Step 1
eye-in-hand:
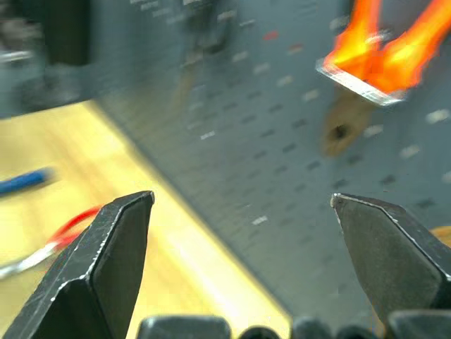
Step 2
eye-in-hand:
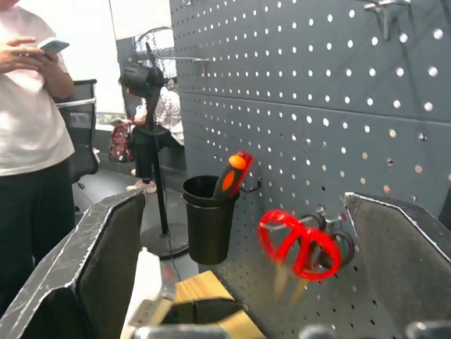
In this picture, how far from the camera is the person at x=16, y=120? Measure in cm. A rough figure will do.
roughly 90 cm

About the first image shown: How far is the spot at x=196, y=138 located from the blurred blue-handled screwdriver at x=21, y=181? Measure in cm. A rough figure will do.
roughly 25 cm

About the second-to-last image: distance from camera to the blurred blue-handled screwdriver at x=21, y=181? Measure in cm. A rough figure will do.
roughly 37 cm

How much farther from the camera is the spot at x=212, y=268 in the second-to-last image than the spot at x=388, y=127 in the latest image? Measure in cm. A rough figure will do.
6 cm

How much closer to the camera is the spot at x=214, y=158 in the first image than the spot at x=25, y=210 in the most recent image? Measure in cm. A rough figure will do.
61 cm

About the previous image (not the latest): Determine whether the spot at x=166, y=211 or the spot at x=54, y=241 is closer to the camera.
the spot at x=54, y=241

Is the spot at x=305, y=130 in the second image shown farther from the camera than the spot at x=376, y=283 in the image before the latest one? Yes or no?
yes

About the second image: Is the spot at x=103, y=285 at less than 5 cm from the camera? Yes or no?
no

